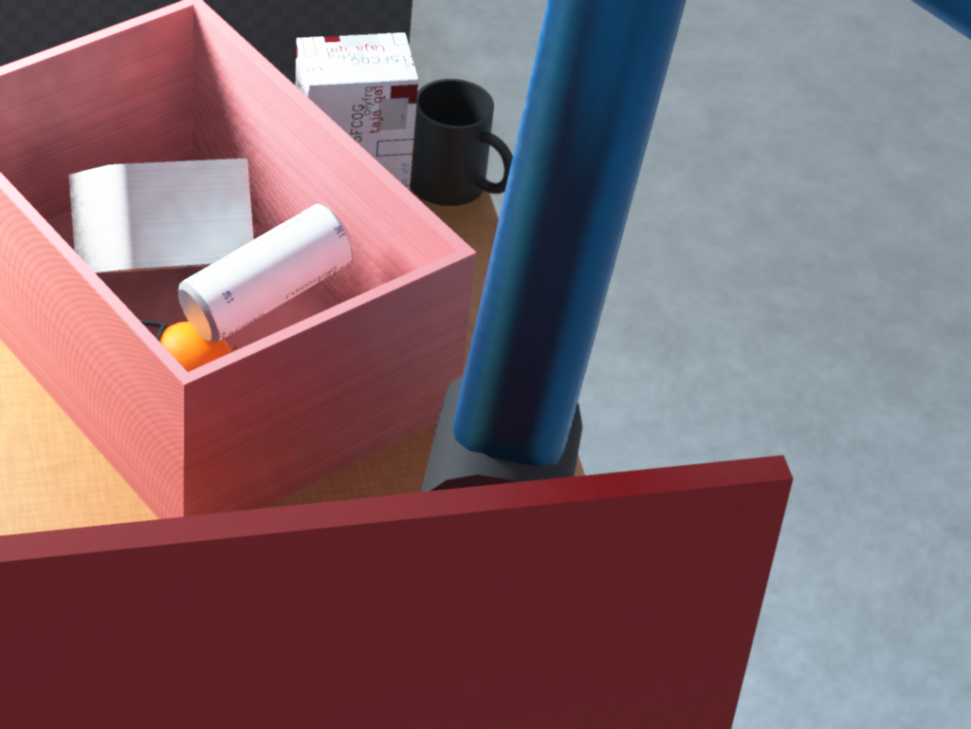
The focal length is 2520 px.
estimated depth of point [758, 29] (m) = 3.94
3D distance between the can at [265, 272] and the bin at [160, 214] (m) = 0.10
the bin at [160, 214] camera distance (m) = 1.96
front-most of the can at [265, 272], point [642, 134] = point [642, 134]
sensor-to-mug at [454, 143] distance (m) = 2.14
